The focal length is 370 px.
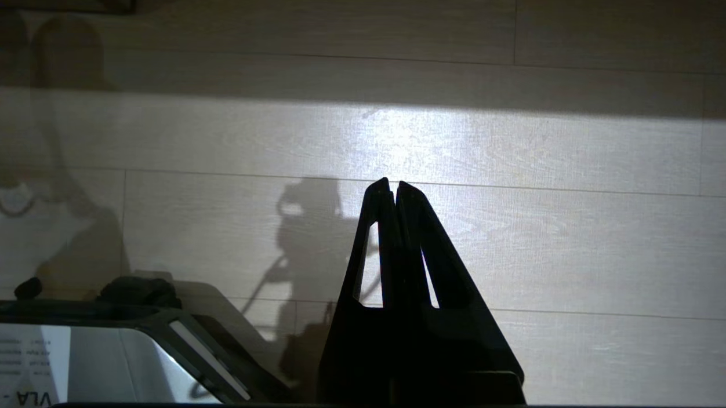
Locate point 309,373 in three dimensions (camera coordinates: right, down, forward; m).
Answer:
(-0.084, 0.269, 0.594)

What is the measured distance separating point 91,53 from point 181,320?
0.48m

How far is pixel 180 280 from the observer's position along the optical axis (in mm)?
597

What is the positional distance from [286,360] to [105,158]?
0.43 meters

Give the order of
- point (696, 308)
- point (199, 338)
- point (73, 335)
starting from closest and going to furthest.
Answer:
point (73, 335) → point (199, 338) → point (696, 308)

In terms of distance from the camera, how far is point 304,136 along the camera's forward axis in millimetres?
598

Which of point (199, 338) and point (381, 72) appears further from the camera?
point (381, 72)

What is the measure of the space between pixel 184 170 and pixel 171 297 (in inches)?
7.76

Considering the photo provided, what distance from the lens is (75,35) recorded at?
0.60m

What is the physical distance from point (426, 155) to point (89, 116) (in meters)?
0.54

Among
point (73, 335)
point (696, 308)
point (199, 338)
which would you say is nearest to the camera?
point (73, 335)

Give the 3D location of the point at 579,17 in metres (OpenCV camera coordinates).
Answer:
(0.346, -0.299, 0.595)

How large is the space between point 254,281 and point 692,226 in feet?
2.30

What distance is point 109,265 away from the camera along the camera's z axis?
59.8cm

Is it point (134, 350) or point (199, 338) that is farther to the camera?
point (199, 338)

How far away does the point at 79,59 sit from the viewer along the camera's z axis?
599mm

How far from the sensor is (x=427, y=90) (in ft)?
1.96

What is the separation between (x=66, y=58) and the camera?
0.60 meters

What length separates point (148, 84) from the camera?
1.964 ft

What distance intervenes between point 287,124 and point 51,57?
390 millimetres

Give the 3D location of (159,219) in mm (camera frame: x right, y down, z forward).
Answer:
(-322, 24, 598)

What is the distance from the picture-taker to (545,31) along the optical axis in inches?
23.42

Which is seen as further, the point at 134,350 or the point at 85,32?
the point at 85,32
